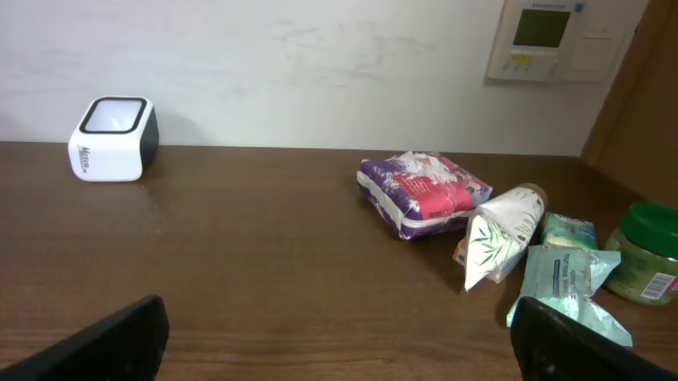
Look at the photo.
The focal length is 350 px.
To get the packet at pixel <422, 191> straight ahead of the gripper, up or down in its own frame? Down
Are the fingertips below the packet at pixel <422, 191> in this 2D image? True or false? True
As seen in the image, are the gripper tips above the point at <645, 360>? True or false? True
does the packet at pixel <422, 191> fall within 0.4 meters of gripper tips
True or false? True
